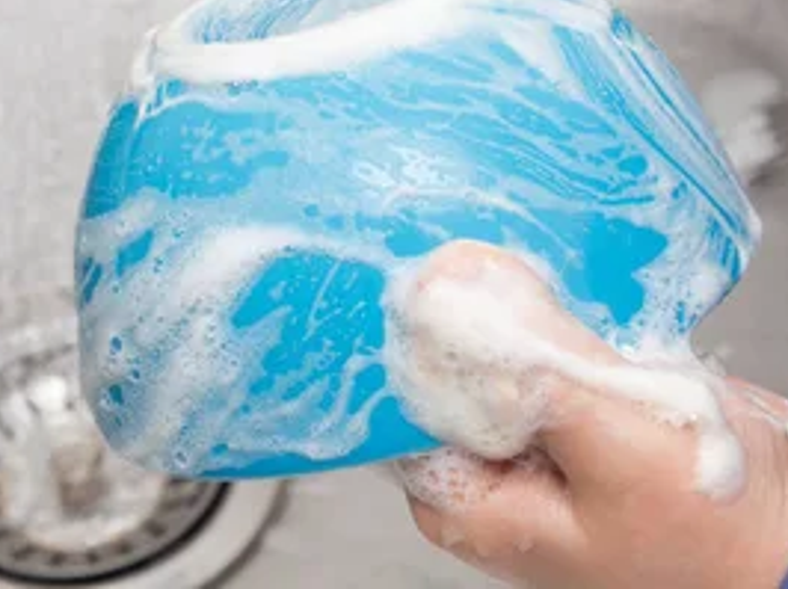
Query: Would the blue bowl be farther from the viewpoint than the metal drain strainer at (45, 480)?
Options: Yes | No
Result: No
Query: camera to the surface at (7, 60) distance pls
Options: 50.8 centimetres | 286.7 centimetres | 90.5 centimetres | 161.1 centimetres
Result: 90.5 centimetres
Query: The blue bowl at (374, 187) from the metal drain strainer at (45, 480), distance?
Options: 14.4 centimetres | 29.7 centimetres | 61.2 centimetres | 7.0 centimetres
Result: 29.7 centimetres
Query: Please determine how far apart the surface at (167, 187) and the surface at (410, 93) are.
Options: 5.1 centimetres | 12.7 centimetres | 3.2 centimetres | 8.1 centimetres
Result: 5.1 centimetres
Query: Distance between the surface at (7, 60) and the surface at (111, 190) please
Options: 33.8 centimetres | 16.7 centimetres
Result: 33.8 centimetres
Query: Can you tell how far the surface at (410, 93) is from the camera?
Options: 55.1 centimetres | 79.7 centimetres
Result: 55.1 centimetres
